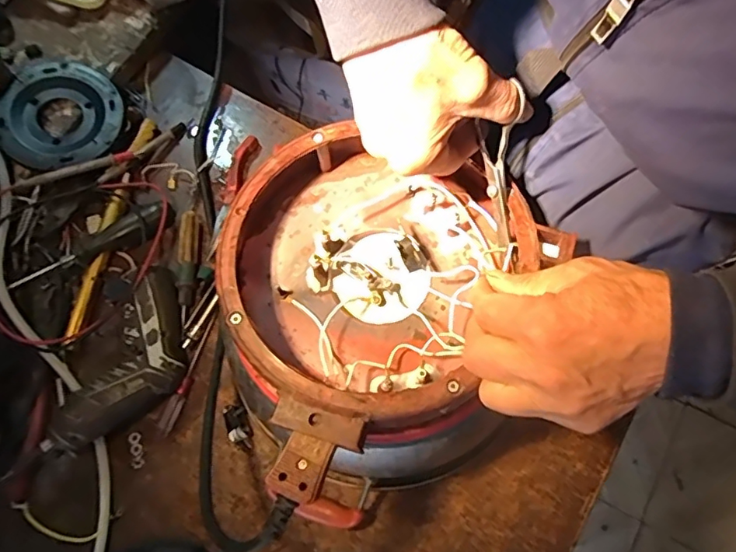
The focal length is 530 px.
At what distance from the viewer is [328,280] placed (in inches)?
15.64

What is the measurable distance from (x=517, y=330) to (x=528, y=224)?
0.354 ft

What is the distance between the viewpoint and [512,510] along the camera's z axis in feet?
1.49

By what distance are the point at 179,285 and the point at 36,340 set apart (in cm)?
13.2

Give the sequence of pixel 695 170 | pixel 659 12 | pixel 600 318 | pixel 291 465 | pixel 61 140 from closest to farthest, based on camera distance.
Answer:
1. pixel 659 12
2. pixel 695 170
3. pixel 600 318
4. pixel 291 465
5. pixel 61 140

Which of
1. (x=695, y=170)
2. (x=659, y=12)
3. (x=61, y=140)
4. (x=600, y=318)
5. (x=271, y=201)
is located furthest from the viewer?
(x=61, y=140)

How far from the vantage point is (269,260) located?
0.40 m

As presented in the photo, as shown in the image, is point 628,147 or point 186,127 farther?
point 186,127

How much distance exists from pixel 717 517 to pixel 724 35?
1.22 metres

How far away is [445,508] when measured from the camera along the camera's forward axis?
46.0cm

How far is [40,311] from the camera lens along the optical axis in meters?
0.55

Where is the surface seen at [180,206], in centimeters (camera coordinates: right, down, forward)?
(-19.3, -7.2, 57.1)

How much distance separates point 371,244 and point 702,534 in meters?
1.10

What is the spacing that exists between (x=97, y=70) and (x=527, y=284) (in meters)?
0.54

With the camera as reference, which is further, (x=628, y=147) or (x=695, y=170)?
(x=628, y=147)

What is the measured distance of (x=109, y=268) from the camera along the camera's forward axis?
1.841 ft

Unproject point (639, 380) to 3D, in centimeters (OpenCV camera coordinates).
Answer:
(14.1, 5.4, 26.4)

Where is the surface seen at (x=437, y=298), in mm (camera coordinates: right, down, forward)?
(51, 17, 384)

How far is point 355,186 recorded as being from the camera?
1.371 ft

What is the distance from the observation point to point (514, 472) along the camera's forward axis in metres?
0.46

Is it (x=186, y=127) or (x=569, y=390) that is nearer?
(x=569, y=390)

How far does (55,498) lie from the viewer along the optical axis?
0.50m

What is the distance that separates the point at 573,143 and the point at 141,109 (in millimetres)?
492
